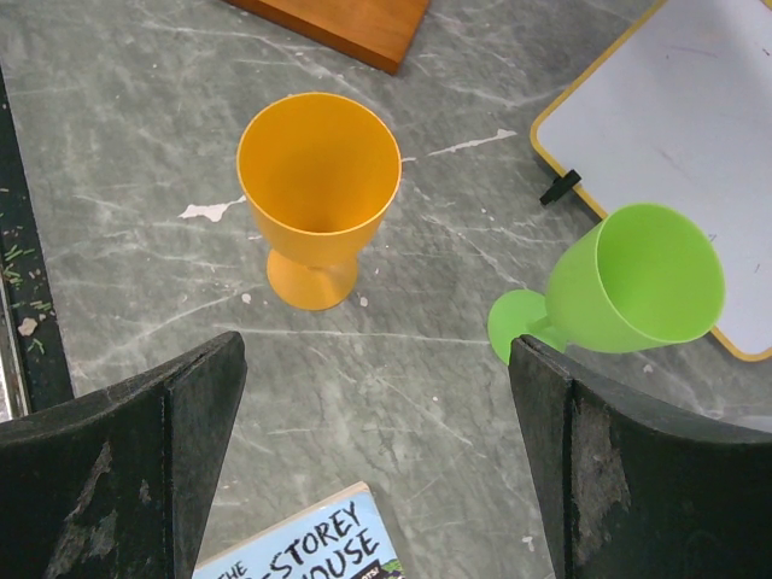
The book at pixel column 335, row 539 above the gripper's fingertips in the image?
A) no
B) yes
A
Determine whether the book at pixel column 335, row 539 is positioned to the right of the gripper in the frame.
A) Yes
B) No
B
